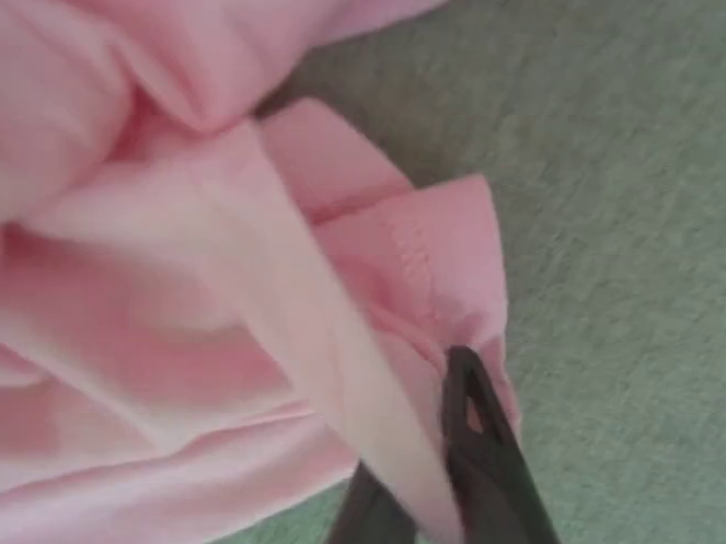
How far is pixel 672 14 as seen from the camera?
0.320ft

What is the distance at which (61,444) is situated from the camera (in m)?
0.10

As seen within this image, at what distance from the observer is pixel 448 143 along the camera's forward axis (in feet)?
0.35

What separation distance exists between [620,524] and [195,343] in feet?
0.34

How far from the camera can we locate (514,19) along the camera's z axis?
0.10 meters

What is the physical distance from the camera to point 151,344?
10.1cm

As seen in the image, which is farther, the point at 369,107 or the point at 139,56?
the point at 369,107

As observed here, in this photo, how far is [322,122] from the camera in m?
0.10

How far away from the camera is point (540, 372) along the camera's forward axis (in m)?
0.11

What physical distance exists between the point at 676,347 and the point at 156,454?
0.11m

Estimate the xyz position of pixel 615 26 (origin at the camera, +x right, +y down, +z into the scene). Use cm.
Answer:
(4.9, -4.9, 10.0)

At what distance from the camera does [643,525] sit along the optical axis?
0.389 feet

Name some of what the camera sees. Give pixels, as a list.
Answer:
- hem [421, 255]

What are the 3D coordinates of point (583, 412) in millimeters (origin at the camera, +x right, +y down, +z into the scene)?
(49, 32, 115)

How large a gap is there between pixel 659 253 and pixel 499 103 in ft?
0.15

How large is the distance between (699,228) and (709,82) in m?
0.03

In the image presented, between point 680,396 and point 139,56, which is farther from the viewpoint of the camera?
point 680,396
